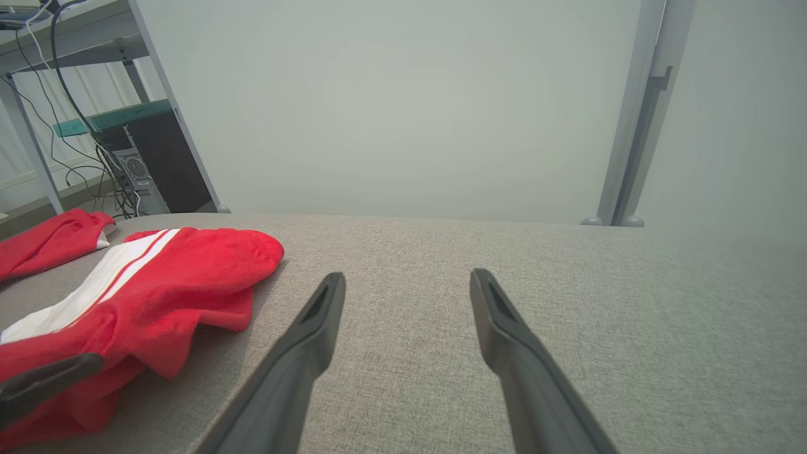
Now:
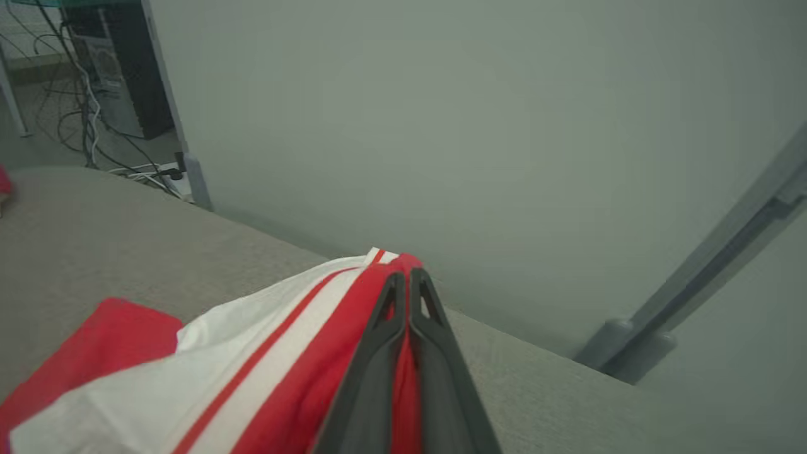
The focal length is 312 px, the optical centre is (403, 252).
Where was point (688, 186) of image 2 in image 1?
[585, 91]
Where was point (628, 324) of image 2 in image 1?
[596, 220]
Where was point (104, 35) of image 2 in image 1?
[131, 146]
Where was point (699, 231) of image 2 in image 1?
[610, 121]
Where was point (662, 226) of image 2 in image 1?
[582, 127]
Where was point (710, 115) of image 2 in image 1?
[575, 37]
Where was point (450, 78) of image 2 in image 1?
[395, 78]
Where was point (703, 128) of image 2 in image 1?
[575, 47]
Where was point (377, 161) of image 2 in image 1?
[363, 157]
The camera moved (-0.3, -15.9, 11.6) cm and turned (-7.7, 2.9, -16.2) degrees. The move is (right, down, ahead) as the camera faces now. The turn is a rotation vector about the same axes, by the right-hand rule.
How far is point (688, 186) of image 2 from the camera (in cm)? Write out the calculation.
Match in image 1: (585, 91)
Lens distortion: too large to triangulate
Estimated depth ≈ 37.0 cm
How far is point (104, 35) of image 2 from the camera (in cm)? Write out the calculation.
Match in image 1: (131, 146)
Lens distortion: too large to triangulate
Estimated depth ≈ 86.5 cm
